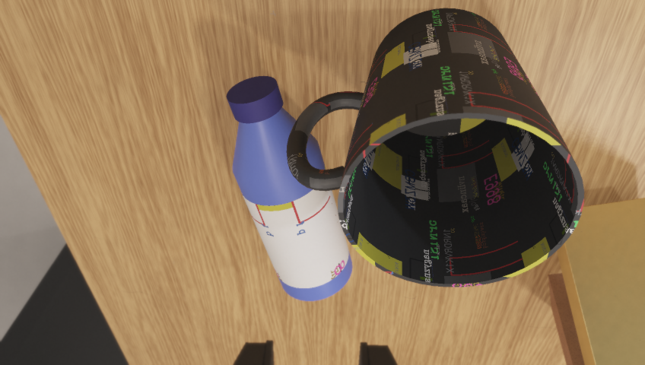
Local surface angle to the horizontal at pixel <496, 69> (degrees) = 85
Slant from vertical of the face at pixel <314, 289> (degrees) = 79
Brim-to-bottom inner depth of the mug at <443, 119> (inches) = 4.3
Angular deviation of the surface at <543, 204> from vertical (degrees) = 4
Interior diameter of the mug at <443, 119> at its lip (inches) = 3.7
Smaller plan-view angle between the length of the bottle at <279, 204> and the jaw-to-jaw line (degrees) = 76
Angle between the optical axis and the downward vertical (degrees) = 41
